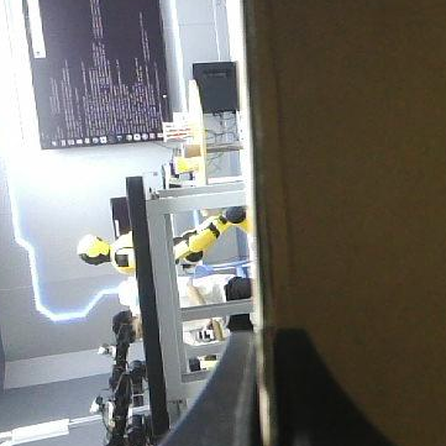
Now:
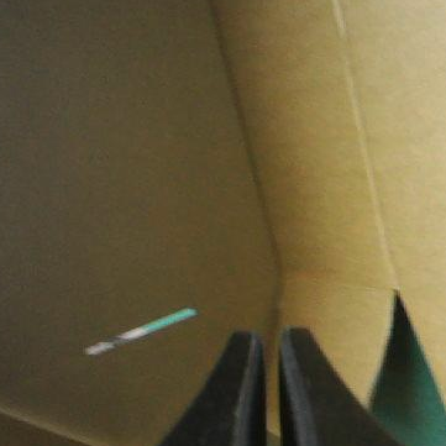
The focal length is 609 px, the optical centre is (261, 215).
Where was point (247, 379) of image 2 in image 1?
on the gripper
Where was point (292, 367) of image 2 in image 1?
on the gripper
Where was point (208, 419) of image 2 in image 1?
on the gripper
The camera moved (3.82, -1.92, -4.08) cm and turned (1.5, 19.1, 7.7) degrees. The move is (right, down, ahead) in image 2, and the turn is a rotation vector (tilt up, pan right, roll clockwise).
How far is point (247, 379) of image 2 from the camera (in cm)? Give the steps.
Match in image 1: it moves with the camera, so can't triangulate
Depth by eye ≈ 9.5 cm
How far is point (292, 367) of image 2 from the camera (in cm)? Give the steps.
Match in image 1: it moves with the camera, so can't triangulate
Depth by eye ≈ 9.9 cm
